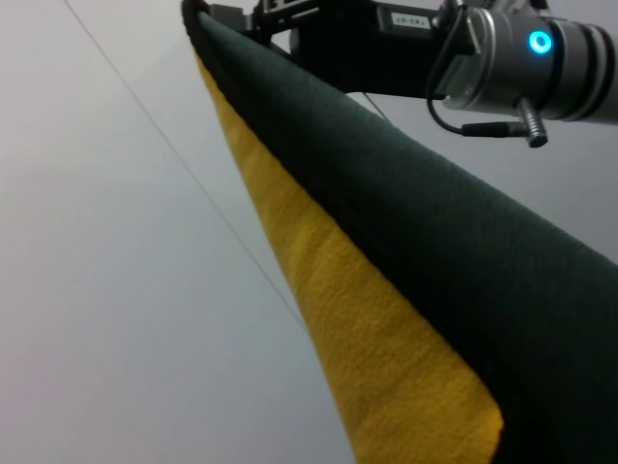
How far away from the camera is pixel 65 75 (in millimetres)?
762

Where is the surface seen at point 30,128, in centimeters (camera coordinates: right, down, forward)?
(-32.2, -12.0, 68.8)

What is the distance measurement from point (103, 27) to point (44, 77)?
0.481 feet

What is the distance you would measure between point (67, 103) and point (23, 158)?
0.109m

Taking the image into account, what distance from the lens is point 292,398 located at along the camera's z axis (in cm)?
62.0

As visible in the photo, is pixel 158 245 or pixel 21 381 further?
pixel 158 245

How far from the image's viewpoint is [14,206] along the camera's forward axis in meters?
0.619

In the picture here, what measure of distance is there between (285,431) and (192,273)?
0.650 ft

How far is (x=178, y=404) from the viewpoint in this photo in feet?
1.855

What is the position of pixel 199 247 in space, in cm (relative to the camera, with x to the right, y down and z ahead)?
(-12.7, 1.7, 68.3)

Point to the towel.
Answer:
[405,250]

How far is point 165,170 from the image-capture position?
2.404ft

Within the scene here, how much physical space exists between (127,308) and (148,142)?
243mm

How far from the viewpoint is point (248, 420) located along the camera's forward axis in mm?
586

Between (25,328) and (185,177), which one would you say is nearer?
(25,328)

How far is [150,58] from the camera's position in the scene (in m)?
0.849

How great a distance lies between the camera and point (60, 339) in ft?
1.823
